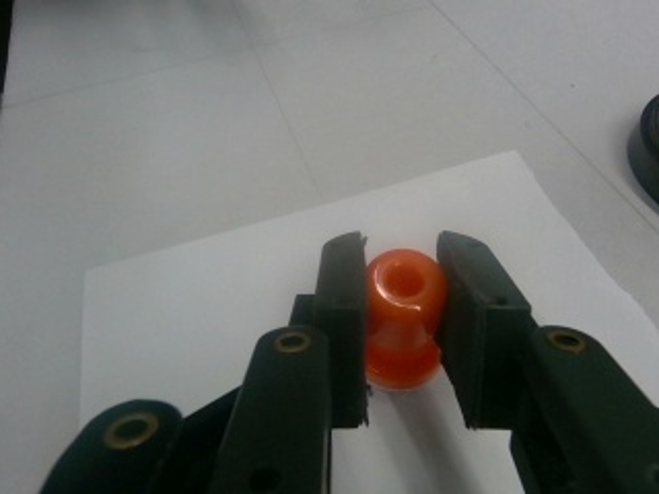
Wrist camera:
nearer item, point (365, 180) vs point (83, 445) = point (83, 445)
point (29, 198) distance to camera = 16.3 cm
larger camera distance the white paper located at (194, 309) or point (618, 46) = point (618, 46)
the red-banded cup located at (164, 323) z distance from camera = not in this picture
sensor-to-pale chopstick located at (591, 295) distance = no pale chopstick visible
